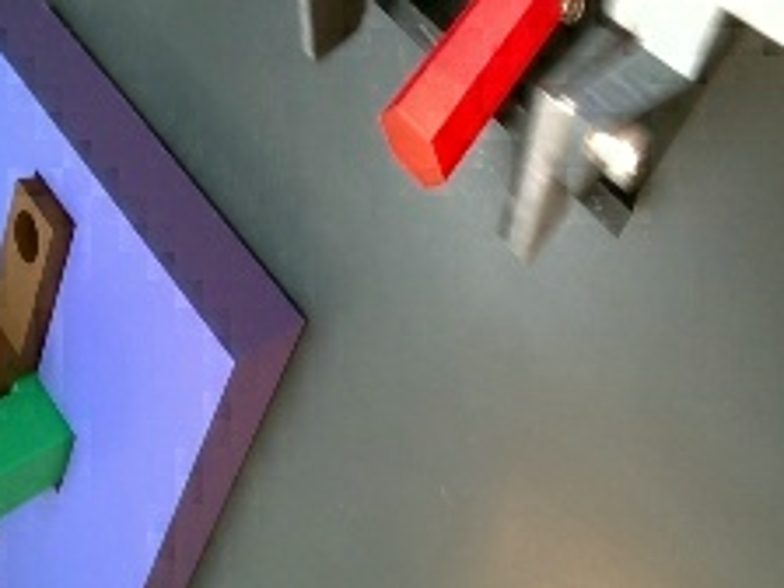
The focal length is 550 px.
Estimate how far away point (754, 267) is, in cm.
18.3
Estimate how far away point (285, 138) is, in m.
0.262
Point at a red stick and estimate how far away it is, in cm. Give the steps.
Location: (488, 47)
Endpoints: (457, 18), (527, 70)
Span in pixels = sqrt((527 - 457)**2 + (70 - 18)**2) = 87 px
Physical span ~ 2.3 cm
Distance = focal length * physical span / span in pixels = 550 * 2.3 / 87 = 14.5 cm
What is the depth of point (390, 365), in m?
0.250
